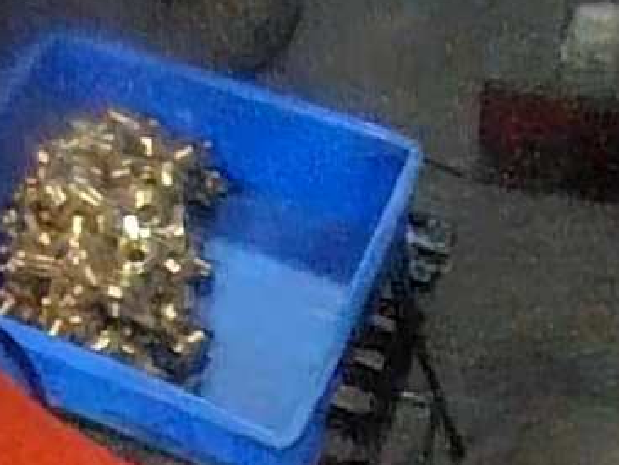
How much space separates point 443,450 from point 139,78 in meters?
0.74

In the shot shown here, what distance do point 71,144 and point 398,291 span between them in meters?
0.29

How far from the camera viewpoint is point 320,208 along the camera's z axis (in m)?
0.81

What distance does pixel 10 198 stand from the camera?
801mm

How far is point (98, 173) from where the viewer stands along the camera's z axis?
80.4 centimetres

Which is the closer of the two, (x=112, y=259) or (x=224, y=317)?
(x=112, y=259)

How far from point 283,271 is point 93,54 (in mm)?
233

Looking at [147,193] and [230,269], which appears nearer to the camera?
[147,193]

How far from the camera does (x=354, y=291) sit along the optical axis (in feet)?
2.70

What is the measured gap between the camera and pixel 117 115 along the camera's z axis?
818 mm

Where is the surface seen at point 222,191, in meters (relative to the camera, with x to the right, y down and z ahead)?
(-0.072, -0.034, 0.840)

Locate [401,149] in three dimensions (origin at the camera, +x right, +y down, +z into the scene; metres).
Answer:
(0.067, -0.061, 0.745)

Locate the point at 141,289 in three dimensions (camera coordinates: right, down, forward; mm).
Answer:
(-127, 43, 778)

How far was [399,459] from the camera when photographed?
1.33m

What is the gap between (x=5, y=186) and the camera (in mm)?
801

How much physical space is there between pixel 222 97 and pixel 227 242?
0.15 m

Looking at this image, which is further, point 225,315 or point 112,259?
point 225,315

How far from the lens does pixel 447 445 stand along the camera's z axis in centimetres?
132.6

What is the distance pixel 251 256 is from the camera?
2.838ft

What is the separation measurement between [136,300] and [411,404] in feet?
1.96

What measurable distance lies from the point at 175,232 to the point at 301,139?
0.403ft
